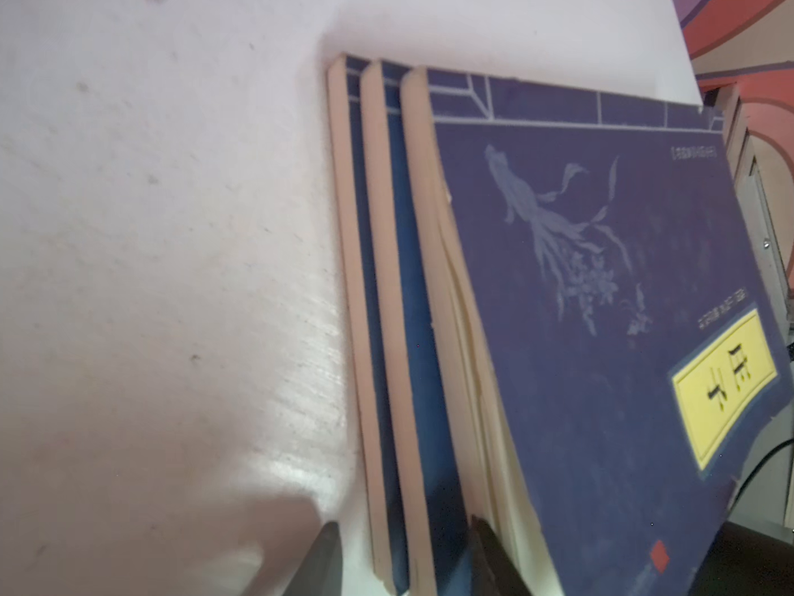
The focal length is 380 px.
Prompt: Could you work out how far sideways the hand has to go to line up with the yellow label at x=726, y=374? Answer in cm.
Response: 13.9 cm right to line up with the yellow label at x=726, y=374.

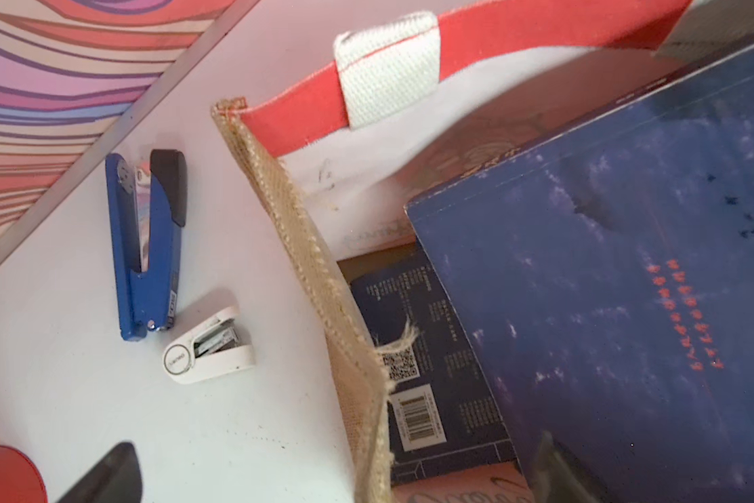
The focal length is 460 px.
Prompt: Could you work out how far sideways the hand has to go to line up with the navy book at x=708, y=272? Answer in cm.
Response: 13.7 cm right to line up with the navy book at x=708, y=272.

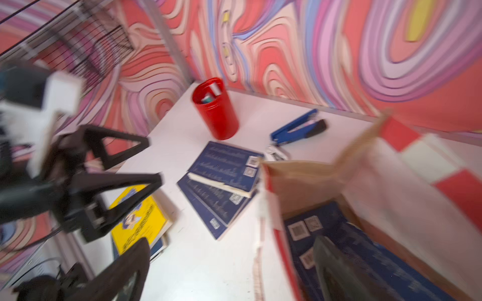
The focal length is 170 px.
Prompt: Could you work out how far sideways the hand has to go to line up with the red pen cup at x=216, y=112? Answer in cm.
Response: 5.1 cm left to line up with the red pen cup at x=216, y=112.

